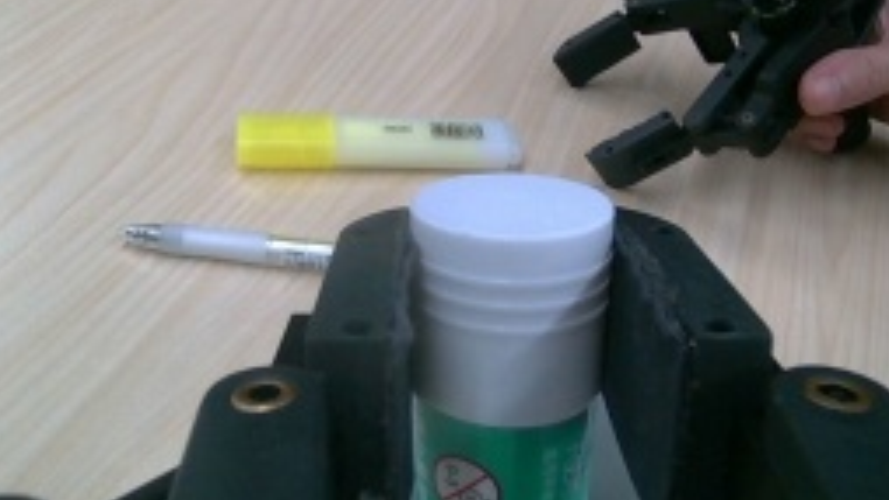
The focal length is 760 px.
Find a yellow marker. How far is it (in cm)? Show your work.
Location: (288, 141)
Edges: (239, 139), (519, 144)
Apparent size = √((519 − 239)² + (144 − 139)²) = 280 px
Actual size ≈ 11.8 cm
Depth = focal length × actual size / apparent size = 760 × 11.8 / 280 = 32.0 cm
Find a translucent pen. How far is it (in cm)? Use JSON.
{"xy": [180, 239], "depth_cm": 27.7}
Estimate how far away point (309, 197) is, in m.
0.312
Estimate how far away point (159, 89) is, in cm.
35.0
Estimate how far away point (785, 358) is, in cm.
28.5
